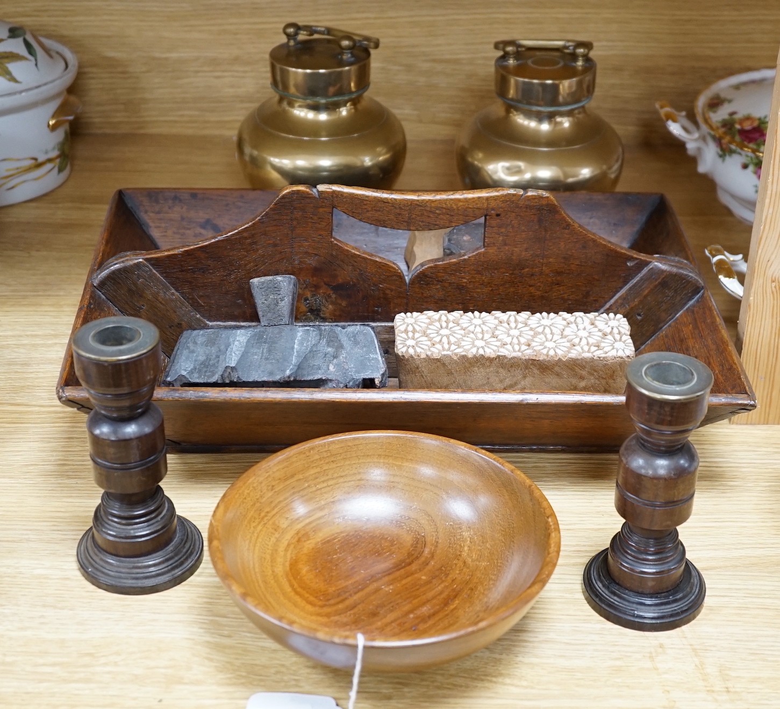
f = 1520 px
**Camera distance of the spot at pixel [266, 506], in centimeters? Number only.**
96.7

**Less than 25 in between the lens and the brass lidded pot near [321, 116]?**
no

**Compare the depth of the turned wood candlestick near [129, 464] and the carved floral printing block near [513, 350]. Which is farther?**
carved floral printing block

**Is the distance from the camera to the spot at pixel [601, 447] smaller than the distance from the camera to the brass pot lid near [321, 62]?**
yes

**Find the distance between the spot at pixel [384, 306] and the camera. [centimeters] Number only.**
117.0

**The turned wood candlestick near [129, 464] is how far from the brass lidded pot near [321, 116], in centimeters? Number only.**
42.3

